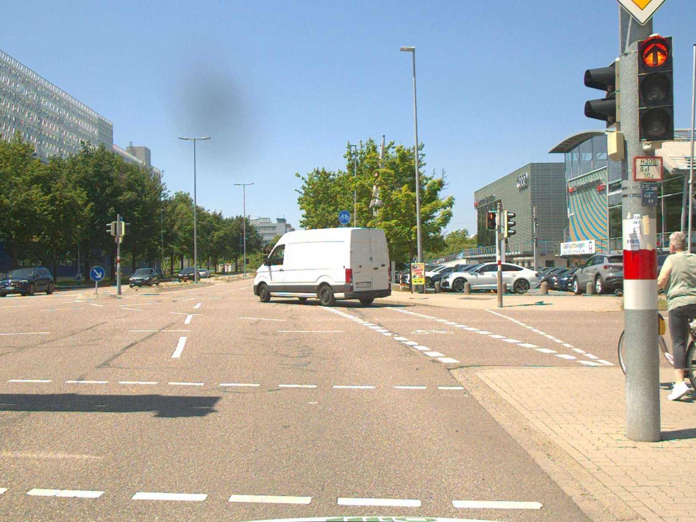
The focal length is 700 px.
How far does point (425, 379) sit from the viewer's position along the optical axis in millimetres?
8895

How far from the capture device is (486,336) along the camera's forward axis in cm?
1376

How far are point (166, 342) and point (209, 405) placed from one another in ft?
18.7

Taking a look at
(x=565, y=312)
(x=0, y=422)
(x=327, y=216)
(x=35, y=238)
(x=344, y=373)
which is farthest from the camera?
(x=35, y=238)

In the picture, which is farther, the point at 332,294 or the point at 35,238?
the point at 35,238

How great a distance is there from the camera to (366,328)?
1536 centimetres

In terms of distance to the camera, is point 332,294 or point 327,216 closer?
point 332,294

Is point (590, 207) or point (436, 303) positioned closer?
point (436, 303)

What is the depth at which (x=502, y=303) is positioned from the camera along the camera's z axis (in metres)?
23.2

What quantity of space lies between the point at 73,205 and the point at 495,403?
2567 inches

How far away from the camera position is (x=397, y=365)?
398 inches

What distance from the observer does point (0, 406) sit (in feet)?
23.4

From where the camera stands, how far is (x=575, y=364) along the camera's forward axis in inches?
405

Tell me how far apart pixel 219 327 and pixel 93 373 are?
6.75 m

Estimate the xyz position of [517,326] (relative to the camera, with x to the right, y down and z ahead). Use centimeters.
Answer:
(378, 140, 1570)

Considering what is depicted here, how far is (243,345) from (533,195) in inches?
2655

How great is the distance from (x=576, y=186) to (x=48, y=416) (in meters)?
59.6

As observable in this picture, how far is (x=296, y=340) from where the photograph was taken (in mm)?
13118

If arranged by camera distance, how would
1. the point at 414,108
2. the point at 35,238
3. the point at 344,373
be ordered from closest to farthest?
the point at 344,373, the point at 414,108, the point at 35,238

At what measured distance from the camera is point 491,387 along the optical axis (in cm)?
835

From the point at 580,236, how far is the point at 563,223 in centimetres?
1533

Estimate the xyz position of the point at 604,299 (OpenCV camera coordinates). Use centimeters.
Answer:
(873, 125, 2397)

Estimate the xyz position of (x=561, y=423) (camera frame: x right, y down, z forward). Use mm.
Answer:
(1987, 1437, 6561)
